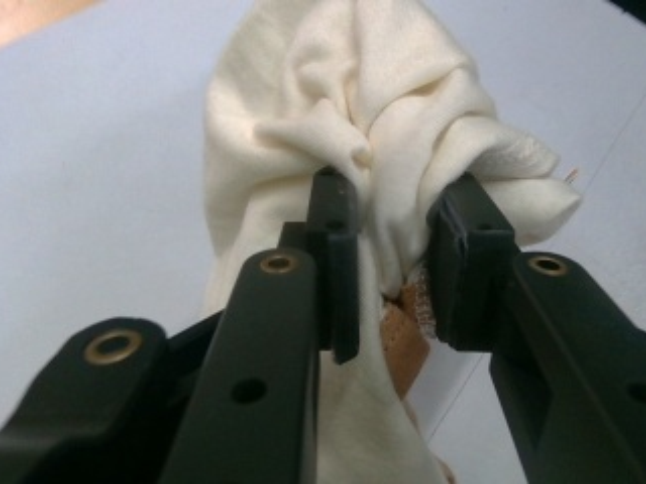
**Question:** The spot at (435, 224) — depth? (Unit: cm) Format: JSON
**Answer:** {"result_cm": 9.8}

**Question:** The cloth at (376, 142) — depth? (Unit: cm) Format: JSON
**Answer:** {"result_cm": 10.4}

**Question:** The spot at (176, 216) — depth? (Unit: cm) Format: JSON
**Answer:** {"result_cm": 21.8}

